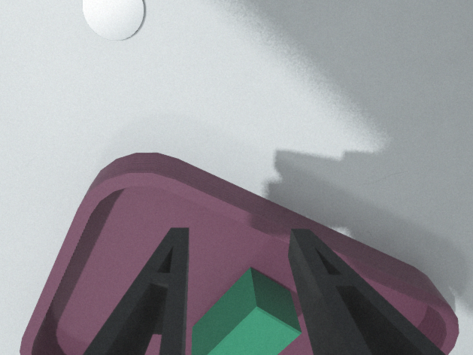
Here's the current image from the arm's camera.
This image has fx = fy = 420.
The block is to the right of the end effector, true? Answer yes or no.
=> yes
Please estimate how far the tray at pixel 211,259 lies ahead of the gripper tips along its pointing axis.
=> 3.8 in
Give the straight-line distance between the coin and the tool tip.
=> 4.6 in
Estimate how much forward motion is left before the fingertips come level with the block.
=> 2.6 in
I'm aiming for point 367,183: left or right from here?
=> right
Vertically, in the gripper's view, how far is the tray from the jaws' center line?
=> 3.0 in down
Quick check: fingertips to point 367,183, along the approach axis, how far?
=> 3.9 in
